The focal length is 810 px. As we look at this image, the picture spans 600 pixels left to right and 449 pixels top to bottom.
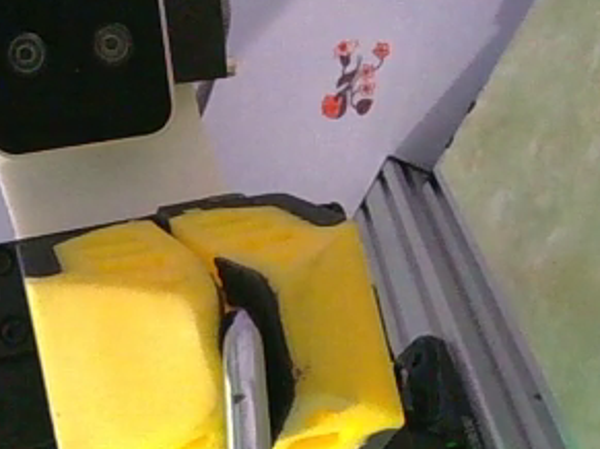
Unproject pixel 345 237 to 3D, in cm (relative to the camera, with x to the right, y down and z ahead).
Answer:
(0.7, 0.2, 12.3)

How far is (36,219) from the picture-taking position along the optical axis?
0.568 feet

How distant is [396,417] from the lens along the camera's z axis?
4.71 inches

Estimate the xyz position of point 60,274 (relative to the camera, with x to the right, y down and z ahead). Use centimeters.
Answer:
(-3.5, 0.7, 11.6)

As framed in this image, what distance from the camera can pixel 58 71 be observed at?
167 mm

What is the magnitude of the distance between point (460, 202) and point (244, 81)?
0.203 m

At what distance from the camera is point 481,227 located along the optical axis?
0.482 meters

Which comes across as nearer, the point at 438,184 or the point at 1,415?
the point at 1,415

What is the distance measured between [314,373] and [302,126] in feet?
1.804

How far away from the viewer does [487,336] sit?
17.67 inches

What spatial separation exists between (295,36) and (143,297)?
0.528 meters

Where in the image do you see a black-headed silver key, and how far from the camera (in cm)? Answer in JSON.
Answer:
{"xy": [246, 392], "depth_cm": 9.3}

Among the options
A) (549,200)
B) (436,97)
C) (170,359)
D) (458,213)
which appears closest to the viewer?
(170,359)

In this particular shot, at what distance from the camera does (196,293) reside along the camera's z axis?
9.9 centimetres

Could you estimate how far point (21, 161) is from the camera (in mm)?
171

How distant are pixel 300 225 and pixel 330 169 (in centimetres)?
53.4

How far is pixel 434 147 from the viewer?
2.164 feet

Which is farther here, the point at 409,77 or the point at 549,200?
the point at 409,77
